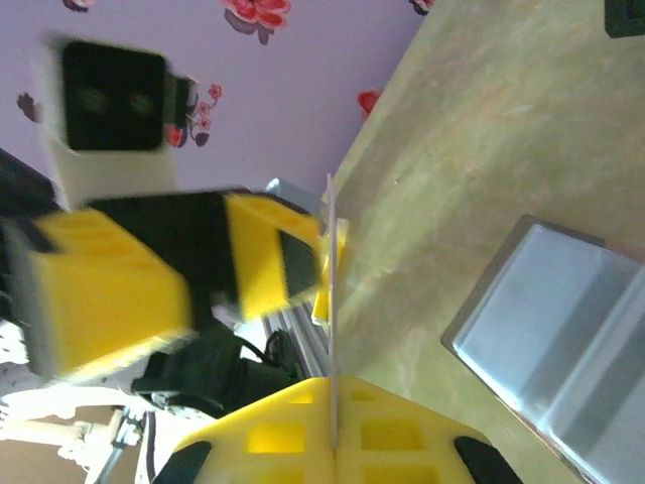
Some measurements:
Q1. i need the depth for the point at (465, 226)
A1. ~30.9 cm

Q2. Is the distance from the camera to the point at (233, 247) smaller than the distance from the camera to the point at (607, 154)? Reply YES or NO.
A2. YES

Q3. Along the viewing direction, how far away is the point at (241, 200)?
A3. ~17.0 cm

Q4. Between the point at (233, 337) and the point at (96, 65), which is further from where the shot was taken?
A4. The point at (233, 337)

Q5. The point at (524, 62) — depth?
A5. ~33.0 cm

